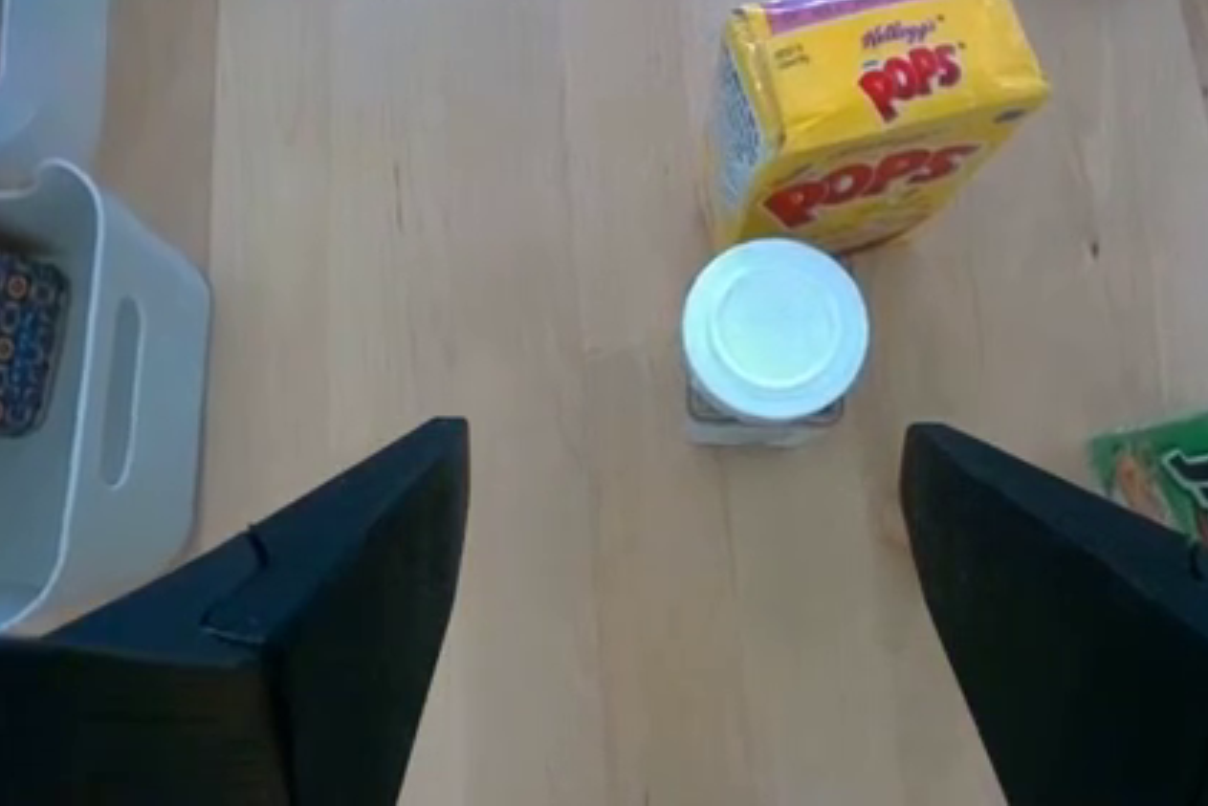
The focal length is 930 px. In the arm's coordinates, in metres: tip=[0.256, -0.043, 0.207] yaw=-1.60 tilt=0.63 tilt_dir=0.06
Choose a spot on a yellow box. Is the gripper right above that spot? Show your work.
Yellow box: at (885, 78)
Where the gripper would land: (672, 531)
Offset right in the picture: about 0.051 m
Offset up in the picture: about 0.098 m
Picture right, in the arm's axes = (cos(yaw), sin(yaw)) = (cos(-1.60), sin(-1.60)) = (-0.029, -1.000)
Picture up, in the arm's axes = (-sin(yaw), cos(yaw)) = (1.000, -0.029)
Move = offset right * picture right + offset up * picture up = 0.051 * (-0.029, -1.000) + 0.098 * (1.000, -0.029) = (0.097, -0.054) m
Goal = tip + move = (0.256, -0.043) + (0.097, -0.054) = (0.353, -0.097) m
Length of the move = sqrt(0.097^2 + (-0.054)^2) = 0.111 m
Lined up (within 0.02 m)? 0.111 >= 0.02, so no
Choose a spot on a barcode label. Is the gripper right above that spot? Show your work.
Barcode label: at (738, 130)
Where the gripper would land: (672, 531)
Offset right in the picture: about 0.019 m
Offset up in the picture: about 0.097 m
Picture right, in the arm's axes = (cos(yaw), sin(yaw)) = (cos(-1.60), sin(-1.60)) = (-0.029, -1.000)
Picture up, in the arm's axes = (-sin(yaw), cos(yaw)) = (1.000, -0.029)
Move = offset right * picture right + offset up * picture up = 0.019 * (-0.029, -1.000) + 0.097 * (1.000, -0.029) = (0.096, -0.022) m
Goal = tip + move = (0.256, -0.043) + (0.096, -0.022) = (0.352, -0.065) m
Length of the move = sqrt(0.096^2 + (-0.022)^2) = 0.098 m
Lined up (within 0.02 m)? 0.098 >= 0.02, so no
